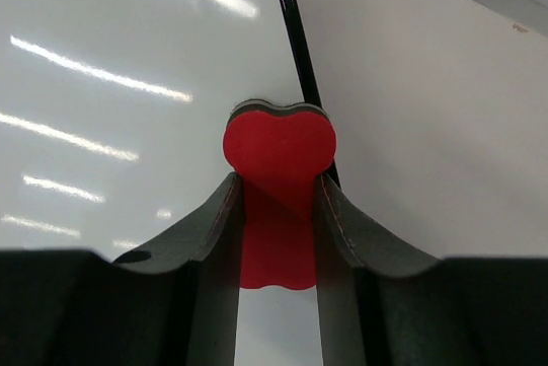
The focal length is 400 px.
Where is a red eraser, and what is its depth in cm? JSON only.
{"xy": [277, 146], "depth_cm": 13.0}
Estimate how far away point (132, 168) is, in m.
0.155
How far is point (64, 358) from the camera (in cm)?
3.1
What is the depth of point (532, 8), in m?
0.276
